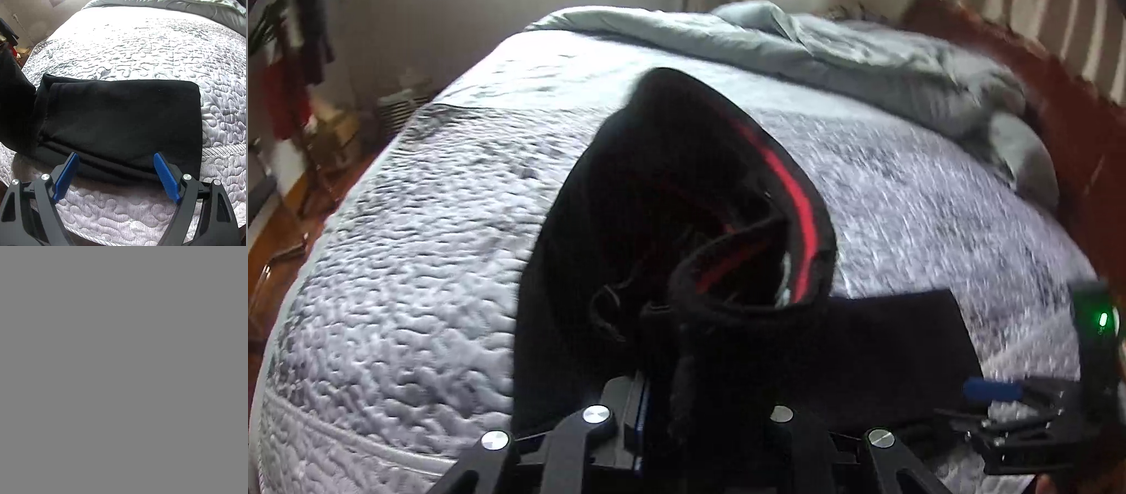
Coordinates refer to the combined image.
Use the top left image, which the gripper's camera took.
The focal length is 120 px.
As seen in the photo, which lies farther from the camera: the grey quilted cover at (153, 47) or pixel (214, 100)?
grey quilted cover at (153, 47)
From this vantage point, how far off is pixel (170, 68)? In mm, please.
215
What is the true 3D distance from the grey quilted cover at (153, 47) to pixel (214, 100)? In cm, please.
20.4
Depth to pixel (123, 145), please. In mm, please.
155
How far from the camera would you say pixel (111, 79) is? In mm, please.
234
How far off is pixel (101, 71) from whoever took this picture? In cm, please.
25.4
